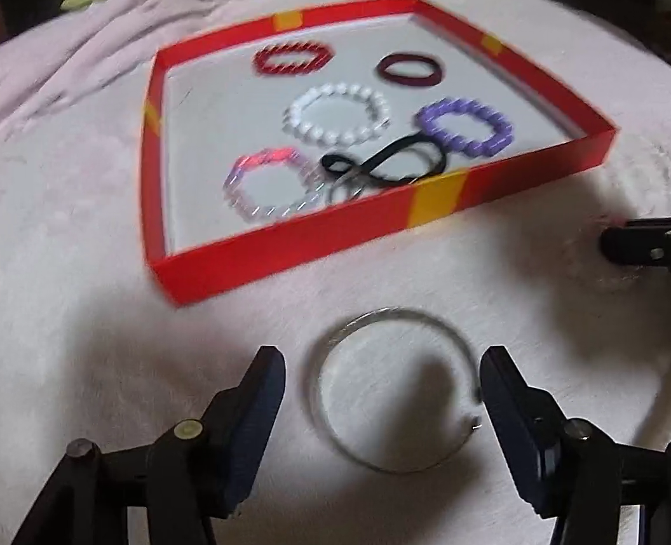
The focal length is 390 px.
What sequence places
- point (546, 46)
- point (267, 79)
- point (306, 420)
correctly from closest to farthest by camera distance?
1. point (306, 420)
2. point (267, 79)
3. point (546, 46)

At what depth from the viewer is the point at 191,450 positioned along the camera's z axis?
69 millimetres

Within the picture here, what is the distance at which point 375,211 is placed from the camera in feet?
0.526

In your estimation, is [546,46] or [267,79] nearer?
[267,79]

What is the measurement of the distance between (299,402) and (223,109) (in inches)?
8.14

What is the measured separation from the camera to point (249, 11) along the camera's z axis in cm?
45.3

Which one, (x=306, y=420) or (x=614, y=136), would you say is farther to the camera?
(x=614, y=136)

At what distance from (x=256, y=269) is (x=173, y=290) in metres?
0.037

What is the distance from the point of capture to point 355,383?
0.461ft

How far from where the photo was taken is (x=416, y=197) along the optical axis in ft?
0.533

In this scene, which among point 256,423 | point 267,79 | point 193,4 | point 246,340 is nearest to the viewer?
point 256,423

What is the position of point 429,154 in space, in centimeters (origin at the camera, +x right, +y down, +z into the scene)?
(5.2, -6.5, 20.4)

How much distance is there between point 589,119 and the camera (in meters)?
0.200

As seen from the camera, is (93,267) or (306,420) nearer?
(306,420)

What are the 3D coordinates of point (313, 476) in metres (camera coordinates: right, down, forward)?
(-0.009, 0.070, 0.122)

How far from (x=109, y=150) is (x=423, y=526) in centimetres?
29.7

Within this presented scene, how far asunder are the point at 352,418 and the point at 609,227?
0.152 meters

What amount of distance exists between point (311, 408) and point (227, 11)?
1.799 ft

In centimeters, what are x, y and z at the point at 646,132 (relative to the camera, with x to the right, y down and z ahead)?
(26.2, -11.8, 23.7)

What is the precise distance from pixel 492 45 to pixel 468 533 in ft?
1.067

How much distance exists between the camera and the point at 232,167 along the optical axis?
0.206 meters

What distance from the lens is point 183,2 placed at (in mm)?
417

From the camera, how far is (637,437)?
0.111 meters
